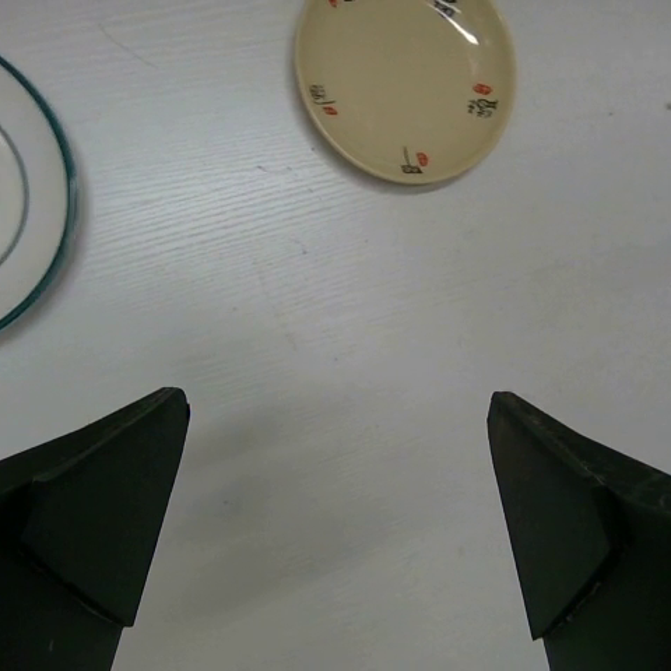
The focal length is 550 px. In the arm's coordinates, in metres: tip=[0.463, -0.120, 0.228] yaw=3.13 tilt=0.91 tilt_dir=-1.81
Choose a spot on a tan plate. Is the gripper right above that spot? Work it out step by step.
Tan plate: pixel (407, 80)
Where the gripper would land: (258, 363)
Gap right in the image ≈ 0.098 m
Gap up in the image ≈ 0.188 m
Image right, in the arm's axes = (cos(yaw), sin(yaw)) = (cos(3.13), sin(3.13)) = (-1.000, 0.012)
Image up, in the arm's axes = (-sin(yaw), cos(yaw)) = (-0.012, -1.000)
Move = gap right * image right + gap up * image up = 0.098 * (-1.000, 0.012) + 0.188 * (-0.012, -1.000) = (-0.100, -0.187) m
New position = tip + move = (0.463, -0.120) + (-0.100, -0.187) = (0.363, -0.307) m
Length of the move = sqrt((-0.100)^2 + (-0.187)^2) = 0.212 m
Lined up (within 0.02 m)? 0.212 >= 0.02, so no
